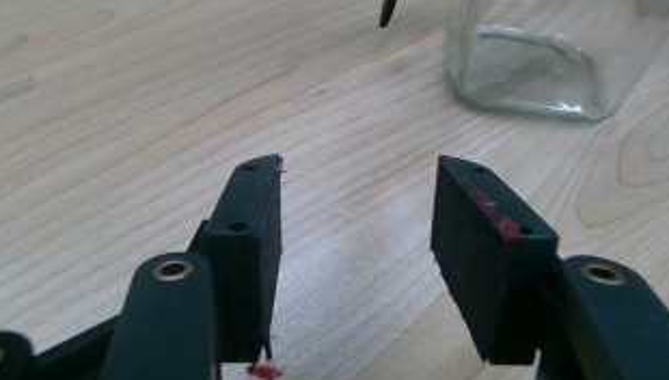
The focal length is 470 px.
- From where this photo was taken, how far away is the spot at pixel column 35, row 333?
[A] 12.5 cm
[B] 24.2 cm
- A
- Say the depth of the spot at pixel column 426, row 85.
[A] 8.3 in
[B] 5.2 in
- A
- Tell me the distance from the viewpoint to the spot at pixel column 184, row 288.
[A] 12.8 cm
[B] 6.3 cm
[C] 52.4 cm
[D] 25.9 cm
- B
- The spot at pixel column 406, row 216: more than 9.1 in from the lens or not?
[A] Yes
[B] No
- B
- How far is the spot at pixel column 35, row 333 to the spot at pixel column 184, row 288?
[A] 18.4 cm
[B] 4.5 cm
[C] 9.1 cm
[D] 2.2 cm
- C
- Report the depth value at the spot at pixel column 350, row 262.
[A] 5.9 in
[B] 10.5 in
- A
